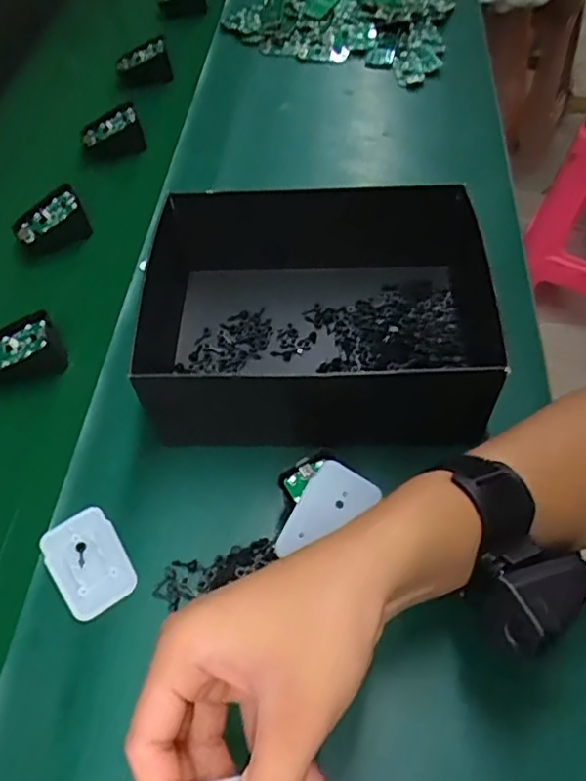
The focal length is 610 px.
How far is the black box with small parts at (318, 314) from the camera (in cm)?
45.4
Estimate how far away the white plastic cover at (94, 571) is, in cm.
38.8
